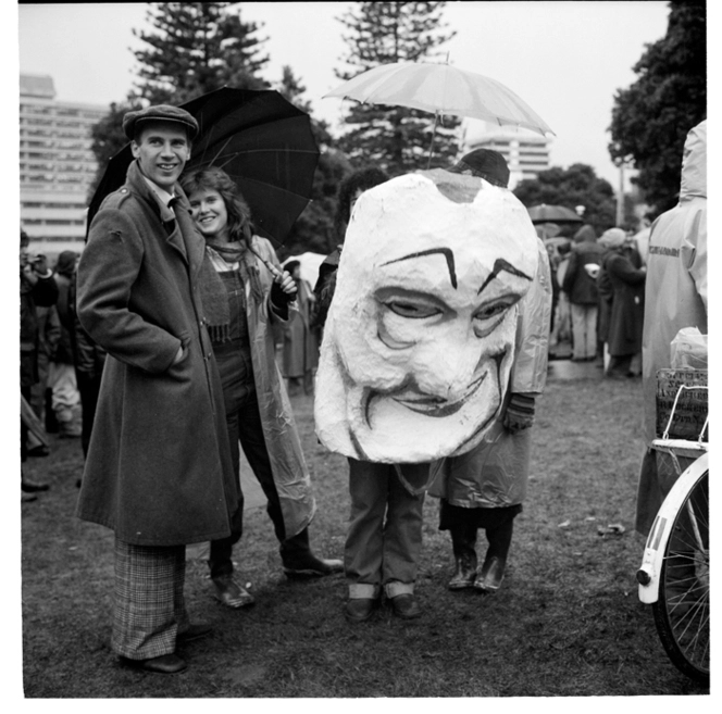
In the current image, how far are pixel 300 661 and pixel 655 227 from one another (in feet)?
7.27

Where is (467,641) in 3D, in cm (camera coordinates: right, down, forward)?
(42, 112, 335)

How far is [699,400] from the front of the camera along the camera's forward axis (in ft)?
9.64

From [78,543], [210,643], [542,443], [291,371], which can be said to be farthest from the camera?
[291,371]

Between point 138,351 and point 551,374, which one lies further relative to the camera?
point 551,374

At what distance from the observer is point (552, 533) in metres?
4.65

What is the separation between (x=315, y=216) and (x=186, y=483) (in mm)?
13983

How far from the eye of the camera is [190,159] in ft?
11.8

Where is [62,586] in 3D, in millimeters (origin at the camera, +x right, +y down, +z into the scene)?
(-1471, 1131, 4203)

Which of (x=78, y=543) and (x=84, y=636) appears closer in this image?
(x=84, y=636)

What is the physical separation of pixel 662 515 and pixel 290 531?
1.67m

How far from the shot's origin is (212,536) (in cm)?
309

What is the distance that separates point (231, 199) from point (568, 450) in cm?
390

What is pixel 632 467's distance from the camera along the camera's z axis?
19.5ft

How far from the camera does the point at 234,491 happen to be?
3359mm

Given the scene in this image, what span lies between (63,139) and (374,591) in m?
5.70

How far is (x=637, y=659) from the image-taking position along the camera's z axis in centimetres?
313

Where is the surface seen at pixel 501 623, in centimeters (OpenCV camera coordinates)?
(58, 109, 350)

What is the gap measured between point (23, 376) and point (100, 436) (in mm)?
3395

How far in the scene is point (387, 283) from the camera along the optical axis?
2855 mm

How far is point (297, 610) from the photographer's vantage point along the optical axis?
3748 millimetres

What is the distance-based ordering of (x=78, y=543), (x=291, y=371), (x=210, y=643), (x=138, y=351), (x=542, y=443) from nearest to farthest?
(x=138, y=351), (x=210, y=643), (x=78, y=543), (x=542, y=443), (x=291, y=371)

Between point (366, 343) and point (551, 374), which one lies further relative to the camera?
point (551, 374)
